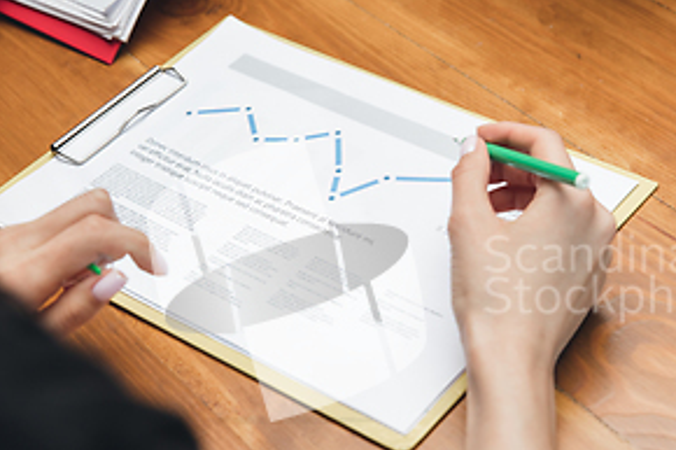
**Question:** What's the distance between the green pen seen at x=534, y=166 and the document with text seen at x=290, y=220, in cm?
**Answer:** 14.4

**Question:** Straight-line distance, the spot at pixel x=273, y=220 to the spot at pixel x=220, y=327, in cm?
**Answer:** 7.4

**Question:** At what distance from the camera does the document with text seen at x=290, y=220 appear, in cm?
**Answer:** 56.5

